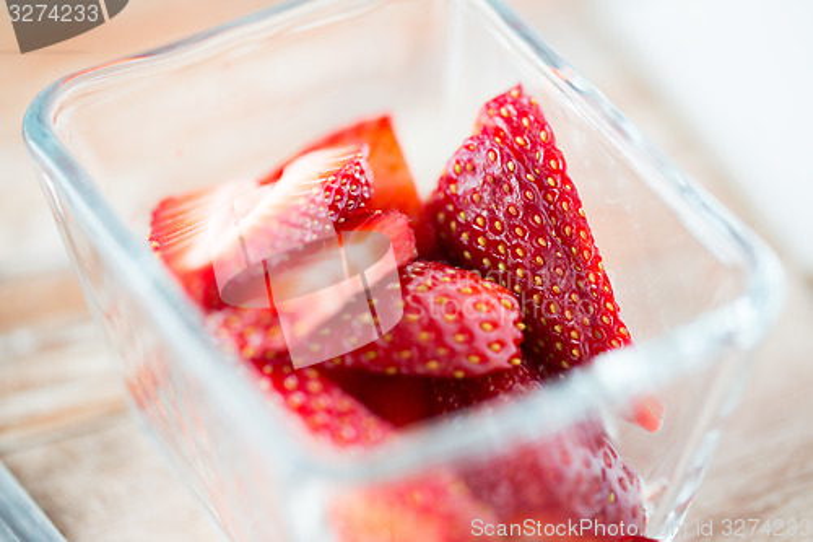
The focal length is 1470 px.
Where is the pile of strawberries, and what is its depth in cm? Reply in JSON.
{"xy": [452, 311], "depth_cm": 17.1}
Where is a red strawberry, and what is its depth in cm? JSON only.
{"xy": [529, 231], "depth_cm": 18.0}
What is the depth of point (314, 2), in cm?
20.0
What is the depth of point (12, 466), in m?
0.204
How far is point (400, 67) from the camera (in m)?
0.213
